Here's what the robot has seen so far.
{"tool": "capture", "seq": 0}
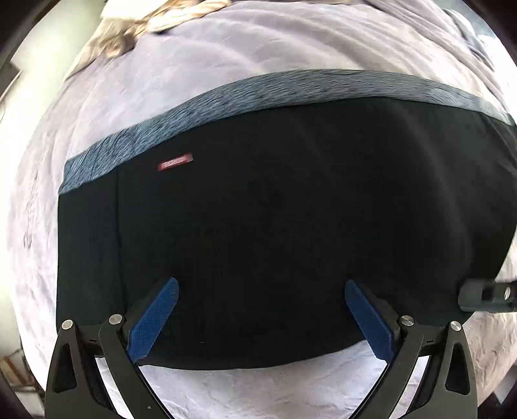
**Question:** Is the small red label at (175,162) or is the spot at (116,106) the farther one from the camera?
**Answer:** spot at (116,106)

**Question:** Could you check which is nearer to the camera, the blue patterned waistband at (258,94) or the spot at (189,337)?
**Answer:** spot at (189,337)

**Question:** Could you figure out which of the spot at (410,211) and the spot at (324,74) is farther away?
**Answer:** spot at (324,74)

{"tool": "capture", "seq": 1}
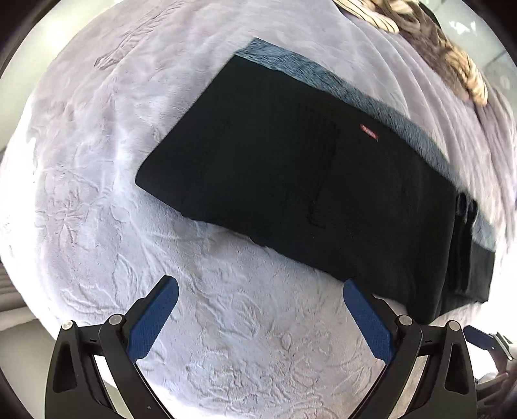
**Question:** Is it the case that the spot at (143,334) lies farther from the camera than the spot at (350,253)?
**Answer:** No.

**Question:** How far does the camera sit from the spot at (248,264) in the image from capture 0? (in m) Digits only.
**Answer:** 0.109

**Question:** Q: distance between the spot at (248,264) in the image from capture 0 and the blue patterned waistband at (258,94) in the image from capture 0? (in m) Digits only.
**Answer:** 0.120

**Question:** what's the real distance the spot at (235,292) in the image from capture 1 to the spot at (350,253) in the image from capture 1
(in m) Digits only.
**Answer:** 0.104

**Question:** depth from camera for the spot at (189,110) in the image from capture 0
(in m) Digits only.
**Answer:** 0.129

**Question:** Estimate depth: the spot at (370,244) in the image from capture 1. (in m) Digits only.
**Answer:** 0.164

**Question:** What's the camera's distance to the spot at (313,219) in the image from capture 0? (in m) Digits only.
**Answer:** 0.111

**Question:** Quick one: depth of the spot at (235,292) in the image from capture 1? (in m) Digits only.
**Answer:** 0.152

